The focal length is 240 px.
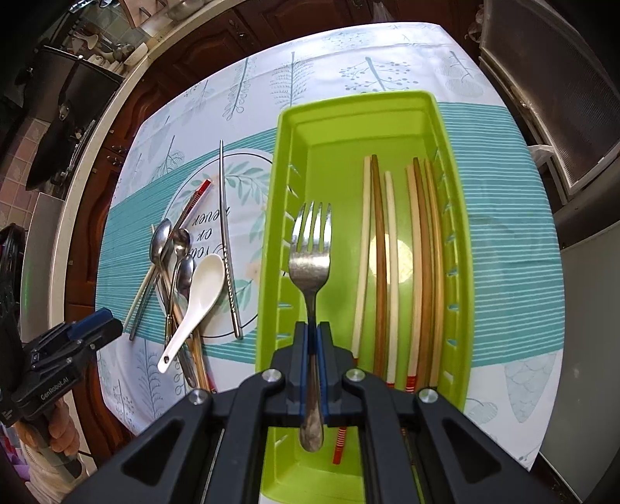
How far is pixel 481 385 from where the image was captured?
12.0cm

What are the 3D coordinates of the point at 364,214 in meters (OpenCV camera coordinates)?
(0.038, -0.038, 0.163)

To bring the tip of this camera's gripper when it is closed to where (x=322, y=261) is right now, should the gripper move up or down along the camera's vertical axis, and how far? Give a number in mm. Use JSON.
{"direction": "up", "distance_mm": 39}

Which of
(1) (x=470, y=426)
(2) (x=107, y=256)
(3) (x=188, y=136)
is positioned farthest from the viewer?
(2) (x=107, y=256)

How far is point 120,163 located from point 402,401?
2.465 feet

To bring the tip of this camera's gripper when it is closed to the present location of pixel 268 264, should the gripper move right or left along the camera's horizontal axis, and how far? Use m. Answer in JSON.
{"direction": "left", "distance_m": 0.026}

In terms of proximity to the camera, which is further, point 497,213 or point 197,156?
point 197,156

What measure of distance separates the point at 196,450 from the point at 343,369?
61 millimetres

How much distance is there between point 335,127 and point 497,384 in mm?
235

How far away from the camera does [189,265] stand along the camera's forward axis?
222 mm

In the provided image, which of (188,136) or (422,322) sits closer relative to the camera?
(422,322)

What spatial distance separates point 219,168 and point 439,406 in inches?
10.72

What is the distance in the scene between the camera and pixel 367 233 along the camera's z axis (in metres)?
0.162

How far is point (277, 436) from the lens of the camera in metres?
0.136

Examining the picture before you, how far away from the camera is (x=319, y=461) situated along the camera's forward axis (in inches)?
5.69

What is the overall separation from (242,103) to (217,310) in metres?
0.264

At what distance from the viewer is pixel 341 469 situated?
137mm

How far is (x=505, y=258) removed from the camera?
0.129 m

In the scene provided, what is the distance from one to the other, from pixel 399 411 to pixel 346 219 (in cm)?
13.6

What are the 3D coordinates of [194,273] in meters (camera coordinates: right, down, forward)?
(-0.113, 0.006, 0.211)

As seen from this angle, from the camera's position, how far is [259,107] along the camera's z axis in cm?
23.8

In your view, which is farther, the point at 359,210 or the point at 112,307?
the point at 112,307

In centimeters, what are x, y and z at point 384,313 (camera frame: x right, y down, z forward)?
(4.8, 3.0, 14.8)

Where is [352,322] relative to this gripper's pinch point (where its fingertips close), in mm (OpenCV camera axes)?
(28, 2, 29)

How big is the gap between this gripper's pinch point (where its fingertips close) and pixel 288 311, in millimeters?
32

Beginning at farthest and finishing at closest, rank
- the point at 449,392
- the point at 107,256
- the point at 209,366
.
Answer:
the point at 107,256
the point at 209,366
the point at 449,392

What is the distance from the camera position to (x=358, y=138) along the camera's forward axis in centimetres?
17.9
